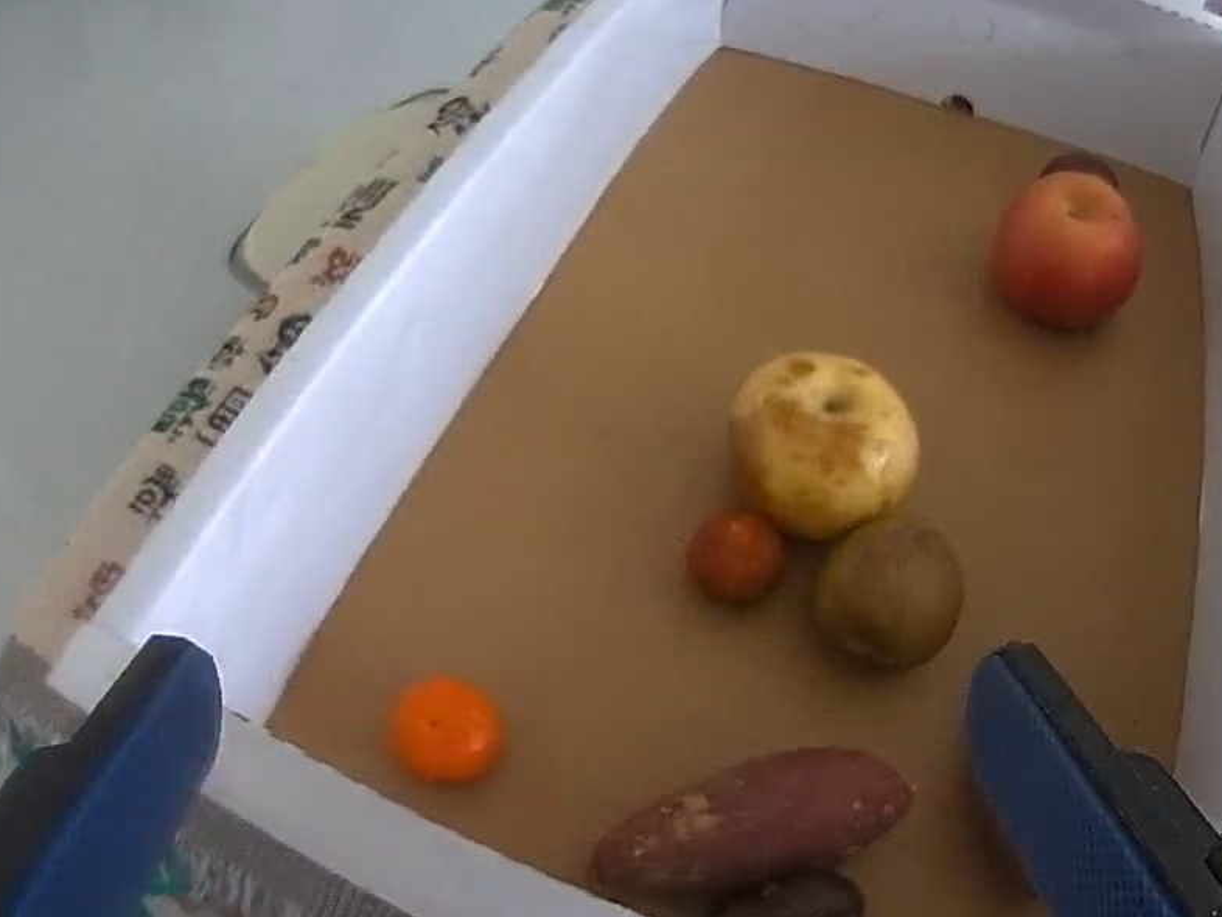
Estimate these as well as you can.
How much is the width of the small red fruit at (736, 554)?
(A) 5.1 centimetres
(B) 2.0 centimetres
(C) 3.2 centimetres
C
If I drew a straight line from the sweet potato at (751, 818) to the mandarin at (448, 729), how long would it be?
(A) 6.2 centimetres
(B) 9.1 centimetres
B
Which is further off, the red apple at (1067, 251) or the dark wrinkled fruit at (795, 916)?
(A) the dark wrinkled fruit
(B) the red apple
B
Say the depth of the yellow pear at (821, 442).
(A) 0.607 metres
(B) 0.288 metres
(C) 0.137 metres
B
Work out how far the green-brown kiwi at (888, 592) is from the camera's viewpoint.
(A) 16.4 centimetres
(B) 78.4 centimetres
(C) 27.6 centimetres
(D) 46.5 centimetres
C
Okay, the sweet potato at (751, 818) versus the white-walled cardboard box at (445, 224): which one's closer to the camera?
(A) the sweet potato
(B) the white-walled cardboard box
A
